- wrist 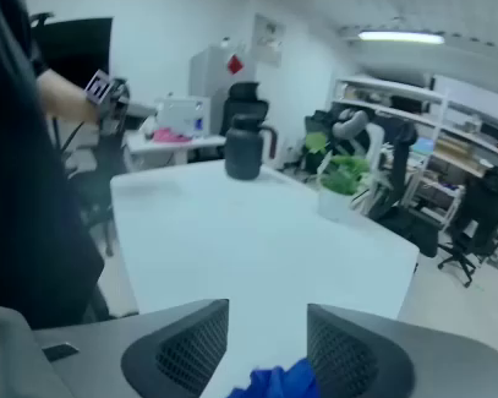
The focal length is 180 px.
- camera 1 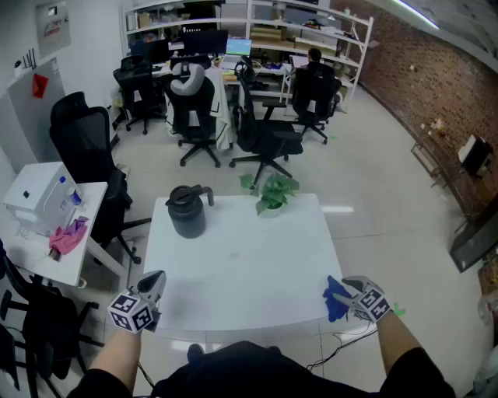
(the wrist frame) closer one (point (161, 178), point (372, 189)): point (161, 178)
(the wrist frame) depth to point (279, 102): 254 centimeters
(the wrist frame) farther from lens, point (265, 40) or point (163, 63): point (265, 40)
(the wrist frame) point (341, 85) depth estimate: 290 centimeters
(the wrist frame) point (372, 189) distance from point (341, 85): 266 centimeters
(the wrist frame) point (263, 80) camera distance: 223 centimeters
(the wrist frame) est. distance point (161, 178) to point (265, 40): 233 centimeters
